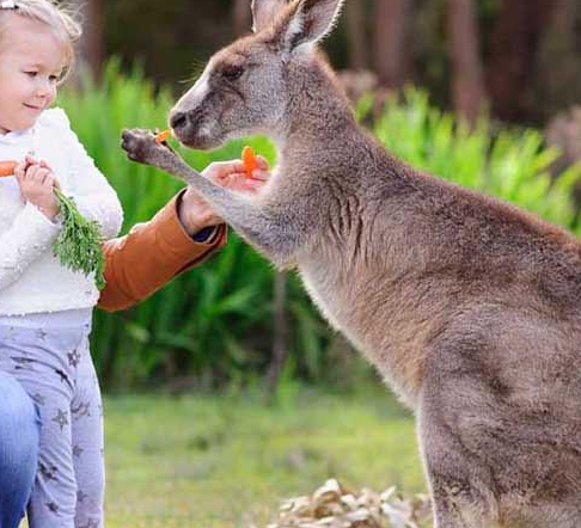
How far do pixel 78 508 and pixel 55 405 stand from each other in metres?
0.31

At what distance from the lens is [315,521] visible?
19.3 ft

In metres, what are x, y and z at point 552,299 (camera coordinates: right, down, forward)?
(0.63, 0.08, 4.13)

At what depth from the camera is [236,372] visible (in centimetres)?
957

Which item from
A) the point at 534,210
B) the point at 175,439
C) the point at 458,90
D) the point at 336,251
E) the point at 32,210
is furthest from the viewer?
the point at 458,90

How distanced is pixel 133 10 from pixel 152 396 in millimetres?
19428

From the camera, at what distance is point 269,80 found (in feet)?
15.9

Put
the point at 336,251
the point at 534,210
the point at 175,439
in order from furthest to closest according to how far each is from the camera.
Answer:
the point at 534,210
the point at 175,439
the point at 336,251

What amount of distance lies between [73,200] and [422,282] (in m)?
0.92

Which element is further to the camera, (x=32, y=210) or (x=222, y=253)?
(x=222, y=253)

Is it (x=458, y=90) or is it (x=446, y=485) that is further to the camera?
(x=458, y=90)

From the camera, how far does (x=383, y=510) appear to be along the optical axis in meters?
5.81

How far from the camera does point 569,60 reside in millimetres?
20905

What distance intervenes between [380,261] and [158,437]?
12.4ft

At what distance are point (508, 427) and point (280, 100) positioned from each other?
1.35 meters

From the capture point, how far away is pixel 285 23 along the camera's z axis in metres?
4.87

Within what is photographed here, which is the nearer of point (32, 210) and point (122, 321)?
point (32, 210)

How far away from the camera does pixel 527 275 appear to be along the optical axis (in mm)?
4210

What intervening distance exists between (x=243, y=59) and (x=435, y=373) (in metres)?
1.29

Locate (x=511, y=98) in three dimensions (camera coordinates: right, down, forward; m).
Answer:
(2.61, -1.97, 20.38)

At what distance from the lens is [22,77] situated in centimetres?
411

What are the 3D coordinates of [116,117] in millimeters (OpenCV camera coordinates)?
(-981, -827, 9541)

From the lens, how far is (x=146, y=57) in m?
28.1
